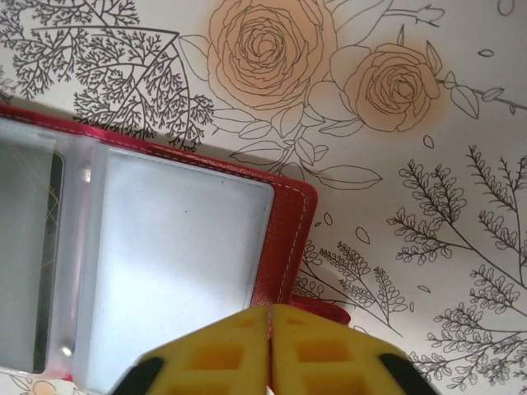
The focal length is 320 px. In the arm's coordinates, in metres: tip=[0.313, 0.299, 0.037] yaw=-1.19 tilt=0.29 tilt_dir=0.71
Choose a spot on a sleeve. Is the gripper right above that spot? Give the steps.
Sleeve: pixel (49, 248)
Spot straight below the gripper: (274, 289)
Error right in the image ≈ -0.084 m
Error up in the image ≈ 0.013 m
Image right, in the arm's axes = (cos(yaw), sin(yaw)) = (cos(-1.19), sin(-1.19)) = (0.372, -0.928)
Image up, in the arm's axes = (-sin(yaw), cos(yaw)) = (0.928, 0.372)
Move = error right * image right + error up * image up = -0.084 * (0.372, -0.928) + 0.013 * (0.928, 0.372) = (-0.019, 0.083) m
New position = tip + move = (0.313, 0.299) + (-0.019, 0.083) = (0.294, 0.382) m
Distance to move = sqrt((-0.019)^2 + 0.083^2) = 0.085 m
Lined up (within 0.02 m)? 0.085 >= 0.02, so no
